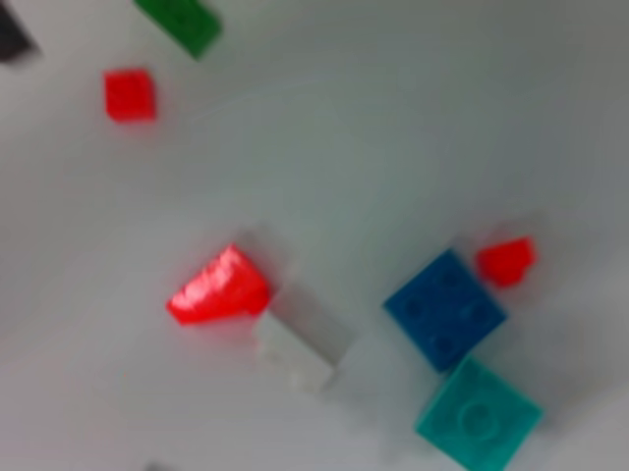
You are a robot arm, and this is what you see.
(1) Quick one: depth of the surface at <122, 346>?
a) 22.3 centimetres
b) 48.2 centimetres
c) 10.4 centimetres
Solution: a) 22.3 centimetres
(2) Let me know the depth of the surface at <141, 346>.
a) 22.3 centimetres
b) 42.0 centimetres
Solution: a) 22.3 centimetres
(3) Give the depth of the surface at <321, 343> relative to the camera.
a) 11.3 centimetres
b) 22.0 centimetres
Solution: b) 22.0 centimetres
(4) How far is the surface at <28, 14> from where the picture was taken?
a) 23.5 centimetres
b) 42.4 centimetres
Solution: a) 23.5 centimetres
